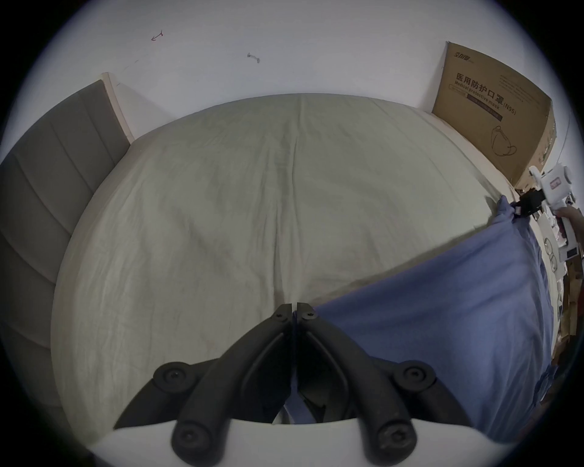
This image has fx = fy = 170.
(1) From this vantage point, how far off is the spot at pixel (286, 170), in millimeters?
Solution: 219 mm
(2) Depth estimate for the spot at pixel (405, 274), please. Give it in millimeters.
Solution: 133 mm
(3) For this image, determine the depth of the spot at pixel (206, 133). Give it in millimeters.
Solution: 325 mm
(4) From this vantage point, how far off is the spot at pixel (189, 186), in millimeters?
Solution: 214 mm
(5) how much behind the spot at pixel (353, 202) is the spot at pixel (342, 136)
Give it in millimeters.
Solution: 93 mm
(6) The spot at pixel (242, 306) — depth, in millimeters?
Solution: 128 mm
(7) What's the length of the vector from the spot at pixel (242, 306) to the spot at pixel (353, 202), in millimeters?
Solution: 155 mm
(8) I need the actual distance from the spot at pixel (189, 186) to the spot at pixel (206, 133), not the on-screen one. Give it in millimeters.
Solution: 206 mm
